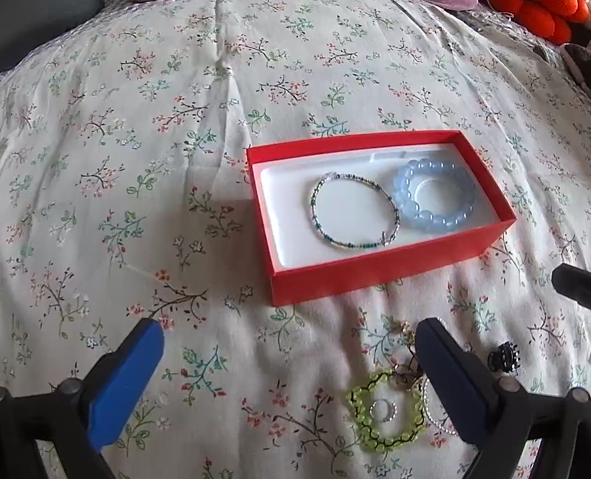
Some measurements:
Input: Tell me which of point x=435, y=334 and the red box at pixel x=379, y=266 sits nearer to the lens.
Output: point x=435, y=334
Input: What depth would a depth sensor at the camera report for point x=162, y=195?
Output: about 0.231 metres
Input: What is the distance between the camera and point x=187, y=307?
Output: about 0.190 metres
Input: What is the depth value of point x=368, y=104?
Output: about 0.303 metres
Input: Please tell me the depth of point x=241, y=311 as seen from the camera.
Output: about 0.195 metres
